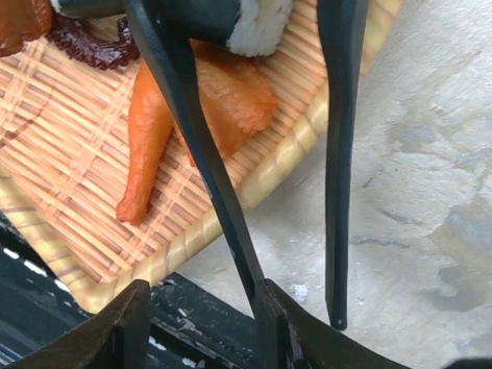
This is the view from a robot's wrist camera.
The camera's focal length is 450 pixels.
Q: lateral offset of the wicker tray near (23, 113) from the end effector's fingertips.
7.2 centimetres to the left
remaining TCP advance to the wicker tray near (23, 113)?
7.4 centimetres
